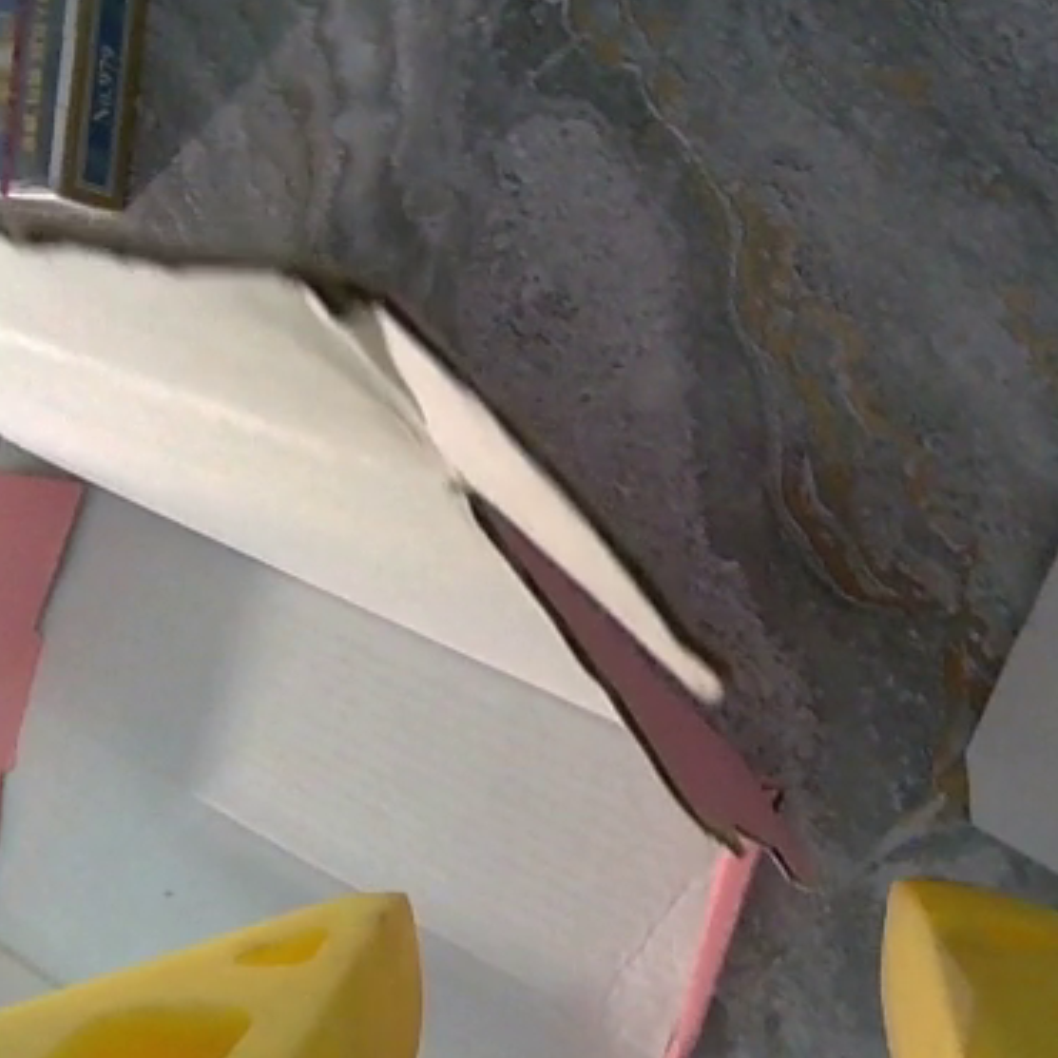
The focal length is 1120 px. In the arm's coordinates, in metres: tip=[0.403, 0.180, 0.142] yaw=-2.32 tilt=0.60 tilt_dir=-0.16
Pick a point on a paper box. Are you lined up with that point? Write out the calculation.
Paper box: at (329, 651)
Where the gripper would land if lowered straight down: (883, 728)
Gap right in the picture ≈ -0.126 m
Gap up in the picture ≈ 0.014 m
Picture right, in the arm's axes = (cos(yaw), sin(yaw)) = (cos(-2.32), sin(-2.32)) = (-0.681, -0.732)
Picture up, in the arm's axes = (-sin(yaw), cos(yaw)) = (0.732, -0.681)
Move = gap right · picture right + gap up · picture up = -0.126 · (-0.681, -0.732) + 0.014 · (0.732, -0.681) = (0.096, 0.083) m
New position = tip + move = (0.403, 0.180) + (0.096, 0.083) = (0.499, 0.263) m
Length of the move = √(0.096² + 0.083²) = 0.127 m
Lined up (within 0.02 m)? 0.127 ≥ 0.02, so no
